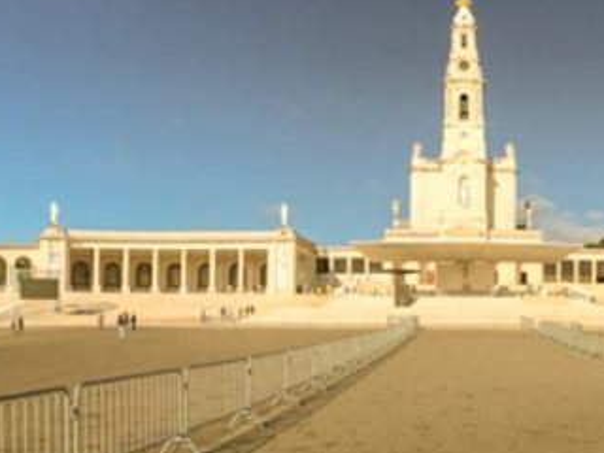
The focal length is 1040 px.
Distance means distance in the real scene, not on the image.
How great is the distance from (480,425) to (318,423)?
241 cm

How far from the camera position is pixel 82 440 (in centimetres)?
1412

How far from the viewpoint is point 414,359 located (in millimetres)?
29640

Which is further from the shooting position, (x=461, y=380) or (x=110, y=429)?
(x=461, y=380)

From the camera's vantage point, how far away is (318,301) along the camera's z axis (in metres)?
78.5

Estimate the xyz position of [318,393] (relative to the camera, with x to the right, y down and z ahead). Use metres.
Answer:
(0.36, 3.15, 20.15)

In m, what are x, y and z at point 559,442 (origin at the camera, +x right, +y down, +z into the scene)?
(3.22, 2.75, 12.82)

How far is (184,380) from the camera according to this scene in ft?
45.1

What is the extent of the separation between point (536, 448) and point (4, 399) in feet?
20.0

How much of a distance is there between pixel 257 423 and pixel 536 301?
57.1 m

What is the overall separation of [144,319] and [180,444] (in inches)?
2505

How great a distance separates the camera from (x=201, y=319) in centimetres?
7186

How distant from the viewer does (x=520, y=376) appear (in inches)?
899

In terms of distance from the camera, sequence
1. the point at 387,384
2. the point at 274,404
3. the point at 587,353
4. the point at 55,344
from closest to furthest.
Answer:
the point at 274,404
the point at 387,384
the point at 587,353
the point at 55,344

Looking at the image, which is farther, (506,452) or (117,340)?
(117,340)

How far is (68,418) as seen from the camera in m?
10.8

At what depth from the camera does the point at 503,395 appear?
1876 cm

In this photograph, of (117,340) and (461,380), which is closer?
(461,380)

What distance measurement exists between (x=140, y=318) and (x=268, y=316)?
42.1 ft

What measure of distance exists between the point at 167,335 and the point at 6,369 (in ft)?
79.4

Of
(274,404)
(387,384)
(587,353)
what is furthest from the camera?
(587,353)

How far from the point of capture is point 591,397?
18042 mm

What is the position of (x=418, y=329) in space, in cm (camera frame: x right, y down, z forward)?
(609, 542, 5469)
